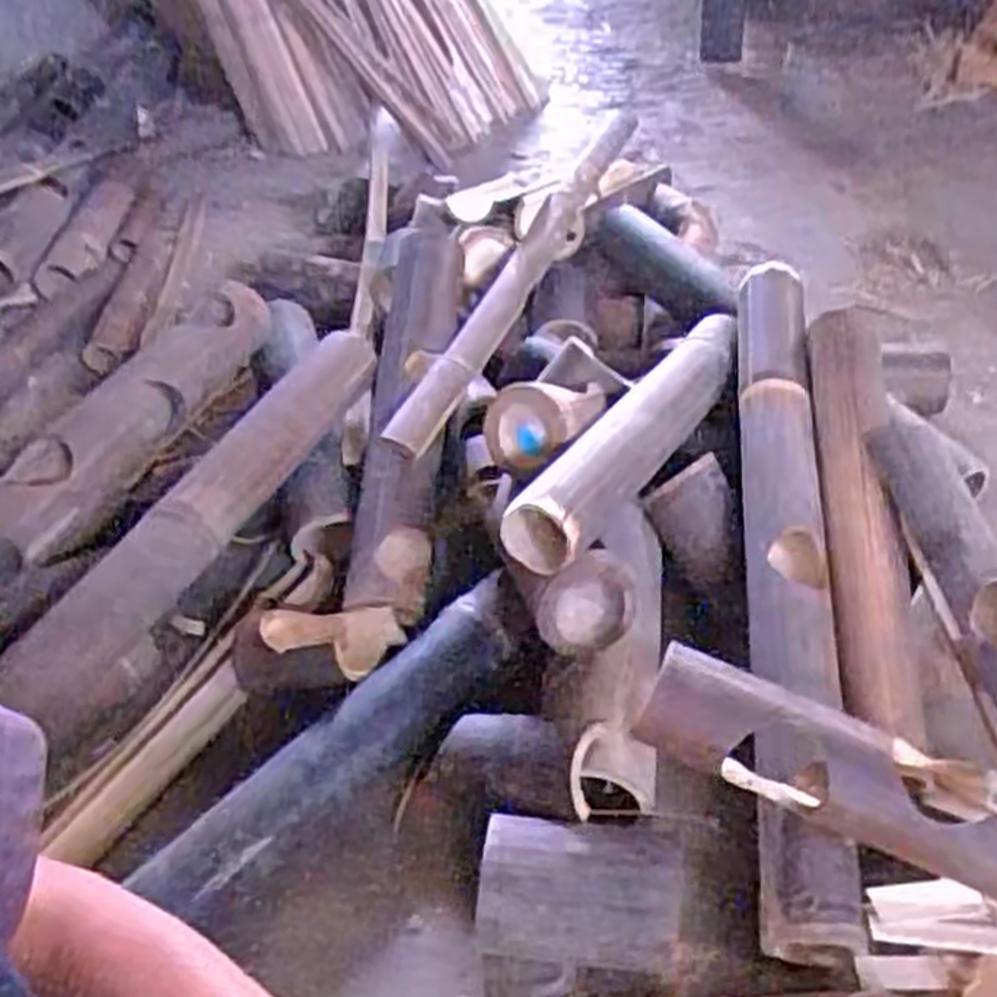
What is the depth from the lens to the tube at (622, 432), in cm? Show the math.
Edge pixels: (510, 554), (736, 328)
True size parallel to the image plane ≈ 26.1 cm
Apparent size = sqrt((736 - 510)^2 + (554 - 328)^2) = 320 px
Focal length ≈ 1030 px
Distance = focal length * true size / apparent size = 1030 * 26.1 / 320 = 84.0 cm
